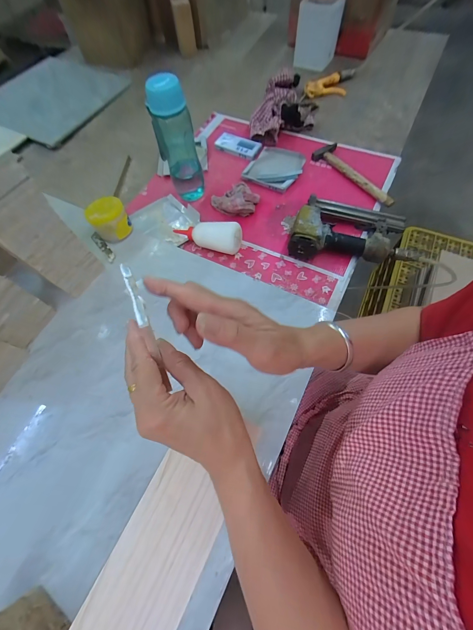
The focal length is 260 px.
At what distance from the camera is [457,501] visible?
0.160 meters

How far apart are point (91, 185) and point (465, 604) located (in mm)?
911

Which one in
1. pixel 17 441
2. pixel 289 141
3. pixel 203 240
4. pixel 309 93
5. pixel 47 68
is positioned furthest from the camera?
pixel 47 68

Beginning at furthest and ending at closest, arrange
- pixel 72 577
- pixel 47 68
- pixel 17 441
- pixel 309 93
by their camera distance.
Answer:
pixel 47 68, pixel 309 93, pixel 17 441, pixel 72 577

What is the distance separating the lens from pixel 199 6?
1020mm

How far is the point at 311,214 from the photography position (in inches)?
20.93

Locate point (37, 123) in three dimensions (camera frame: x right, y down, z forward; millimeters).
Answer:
(-637, -613, 819)

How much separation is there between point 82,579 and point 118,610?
138 mm

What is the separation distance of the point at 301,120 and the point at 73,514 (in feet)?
3.366

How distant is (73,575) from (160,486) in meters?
0.211

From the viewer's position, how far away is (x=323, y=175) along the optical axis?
65.8 cm

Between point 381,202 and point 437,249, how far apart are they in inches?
23.82

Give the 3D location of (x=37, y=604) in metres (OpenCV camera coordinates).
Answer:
(-0.242, 0.352, 0.311)

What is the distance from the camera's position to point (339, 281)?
51.7cm

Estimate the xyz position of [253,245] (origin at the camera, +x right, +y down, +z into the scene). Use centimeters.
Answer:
(3.8, -15.6, 57.4)

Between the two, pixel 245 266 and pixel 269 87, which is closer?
pixel 245 266

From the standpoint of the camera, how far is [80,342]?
0.482 m

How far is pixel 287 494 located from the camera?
42.2 centimetres

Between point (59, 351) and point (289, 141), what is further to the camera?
point (289, 141)

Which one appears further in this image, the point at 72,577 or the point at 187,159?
the point at 187,159

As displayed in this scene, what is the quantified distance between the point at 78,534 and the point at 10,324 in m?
0.343

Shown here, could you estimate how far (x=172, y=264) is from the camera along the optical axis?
551 millimetres

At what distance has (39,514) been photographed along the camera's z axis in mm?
372
